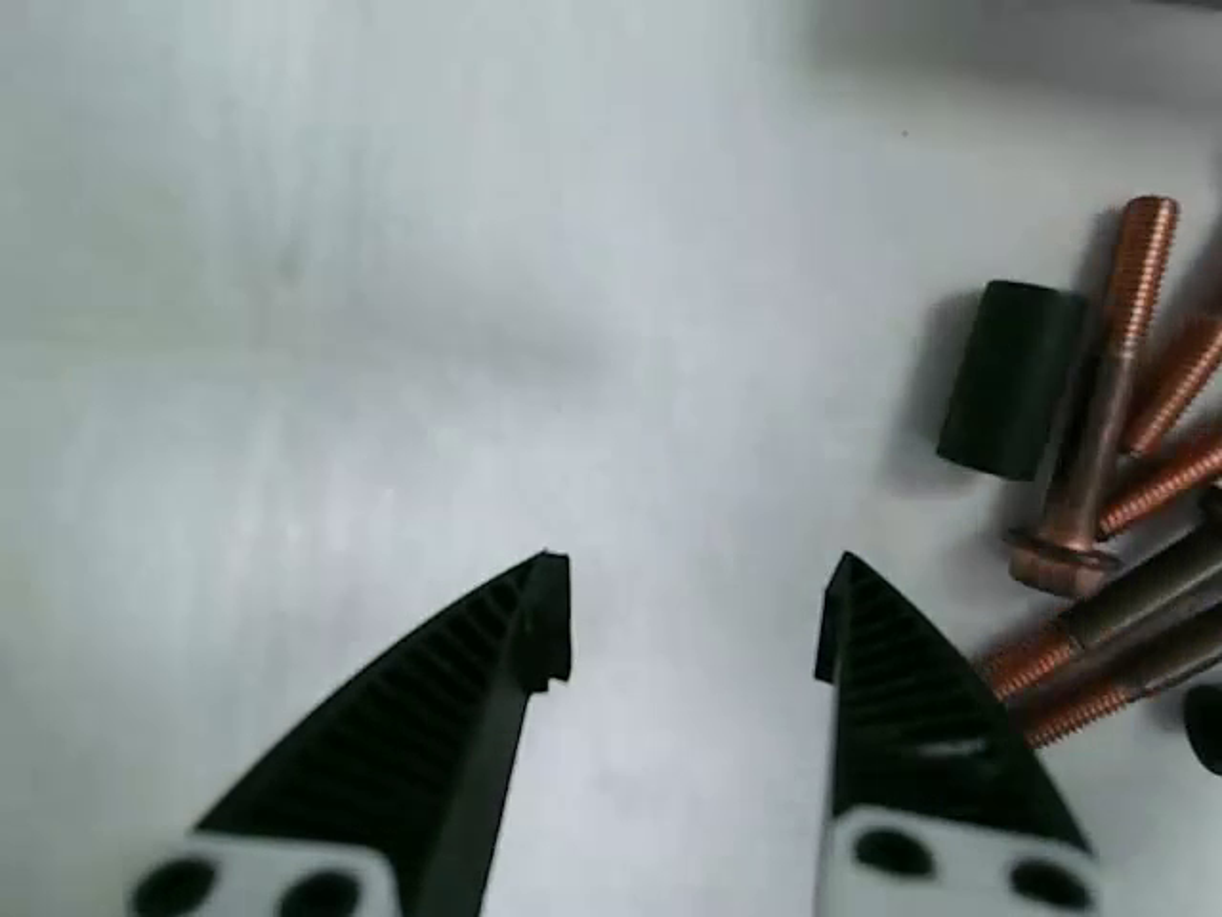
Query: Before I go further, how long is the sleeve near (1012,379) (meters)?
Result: 0.035
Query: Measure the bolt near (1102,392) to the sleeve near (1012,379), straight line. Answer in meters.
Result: 0.020
